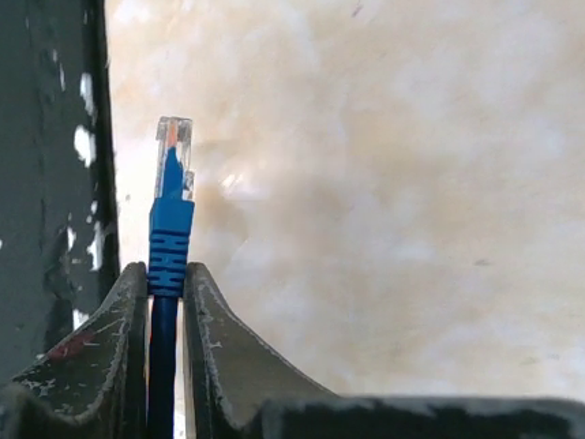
* **real distance the point at [203, 176] to the point at [392, 284] (cm):** 6
* **the point at [446, 145] depth (from camera) (cm):** 18
* **the point at [240, 45] z distance from camera (cm):** 18
* **sensor-to-point at [392, 284] distance (cm):** 18
* **the point at [203, 176] depth from viewpoint (cm):** 18
* **the point at [21, 104] to the point at [165, 38] straight line (cm):** 5
